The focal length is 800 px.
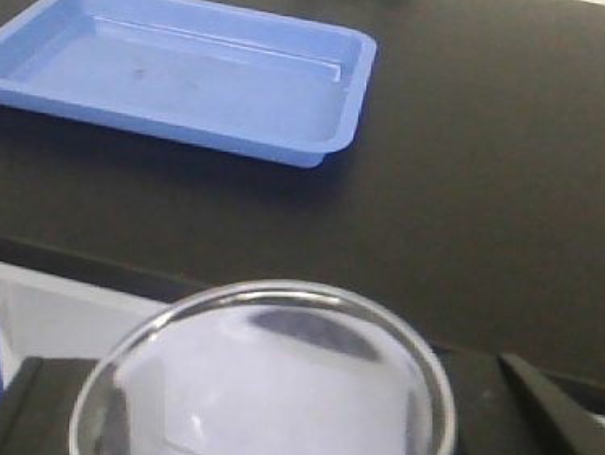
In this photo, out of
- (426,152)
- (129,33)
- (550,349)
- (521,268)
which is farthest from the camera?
(129,33)

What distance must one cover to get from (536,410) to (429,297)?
43.0 cm

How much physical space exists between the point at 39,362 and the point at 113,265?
1.318ft

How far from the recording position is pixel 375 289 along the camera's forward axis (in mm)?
525

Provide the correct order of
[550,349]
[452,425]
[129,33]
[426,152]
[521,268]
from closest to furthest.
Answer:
[452,425] < [550,349] < [521,268] < [426,152] < [129,33]

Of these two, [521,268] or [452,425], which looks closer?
[452,425]

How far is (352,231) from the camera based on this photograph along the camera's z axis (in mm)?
575

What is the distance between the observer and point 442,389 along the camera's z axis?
10.6 centimetres

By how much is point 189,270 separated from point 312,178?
15.1 centimetres

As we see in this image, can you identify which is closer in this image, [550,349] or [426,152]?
[550,349]

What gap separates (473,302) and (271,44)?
0.40 metres

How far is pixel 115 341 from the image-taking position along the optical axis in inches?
21.87

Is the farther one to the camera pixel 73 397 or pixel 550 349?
pixel 550 349

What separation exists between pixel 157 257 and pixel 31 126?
19.1 cm

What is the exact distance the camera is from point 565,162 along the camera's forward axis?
0.70m

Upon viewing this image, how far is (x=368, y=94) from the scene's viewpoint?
2.496 feet

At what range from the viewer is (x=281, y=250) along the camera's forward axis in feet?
1.79

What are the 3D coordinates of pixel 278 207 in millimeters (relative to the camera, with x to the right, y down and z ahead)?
(-18, -15, 586)

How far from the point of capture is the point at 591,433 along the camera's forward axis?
95mm

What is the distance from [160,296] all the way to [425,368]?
0.41 meters

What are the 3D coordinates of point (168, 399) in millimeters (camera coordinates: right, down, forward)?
(-20, 26, 121)

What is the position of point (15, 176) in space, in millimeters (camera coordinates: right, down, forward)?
(-208, -37, 572)

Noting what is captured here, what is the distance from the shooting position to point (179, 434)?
4.84 inches
